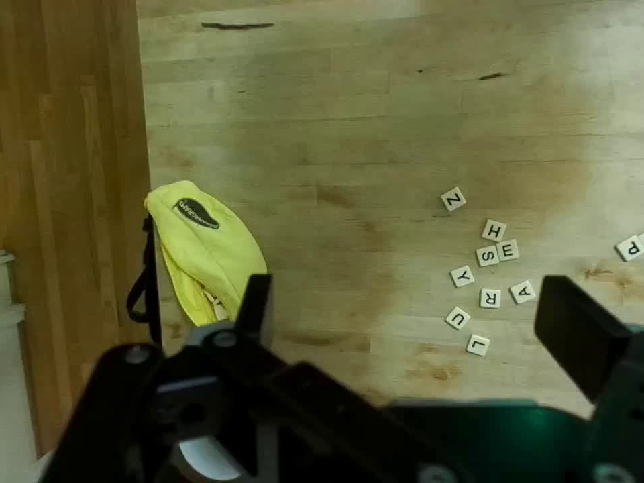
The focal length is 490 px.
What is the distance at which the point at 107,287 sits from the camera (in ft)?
5.818

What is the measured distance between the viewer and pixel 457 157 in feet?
1.626

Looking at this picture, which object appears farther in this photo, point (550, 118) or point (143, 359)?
point (550, 118)

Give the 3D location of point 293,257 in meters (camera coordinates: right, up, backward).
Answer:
(-0.032, -0.019, -0.554)

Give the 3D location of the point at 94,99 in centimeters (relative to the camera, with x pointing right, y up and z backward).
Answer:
(-77.1, 48.1, -165.4)

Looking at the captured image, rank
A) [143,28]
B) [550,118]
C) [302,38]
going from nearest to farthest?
[550,118] < [302,38] < [143,28]

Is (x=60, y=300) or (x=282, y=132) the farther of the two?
(x=60, y=300)

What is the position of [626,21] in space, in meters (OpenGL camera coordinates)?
(0.269, 0.195, -0.443)

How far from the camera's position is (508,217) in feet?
1.621

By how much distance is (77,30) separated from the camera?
5.342 ft

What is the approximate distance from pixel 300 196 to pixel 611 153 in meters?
0.304

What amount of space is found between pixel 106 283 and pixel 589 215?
1.669 meters

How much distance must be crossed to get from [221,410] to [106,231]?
5.848 ft

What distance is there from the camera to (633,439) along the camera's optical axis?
7.7 centimetres

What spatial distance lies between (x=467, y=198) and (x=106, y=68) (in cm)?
151.1

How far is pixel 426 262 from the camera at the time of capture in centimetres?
52.0

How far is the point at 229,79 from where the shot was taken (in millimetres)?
538

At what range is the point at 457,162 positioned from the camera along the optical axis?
19.53 inches

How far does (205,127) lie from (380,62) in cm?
20.5

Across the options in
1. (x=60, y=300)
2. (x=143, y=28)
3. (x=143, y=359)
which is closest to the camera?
(x=143, y=359)

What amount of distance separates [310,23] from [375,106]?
109mm

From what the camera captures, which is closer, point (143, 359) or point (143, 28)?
point (143, 359)

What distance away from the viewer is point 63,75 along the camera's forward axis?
5.477ft
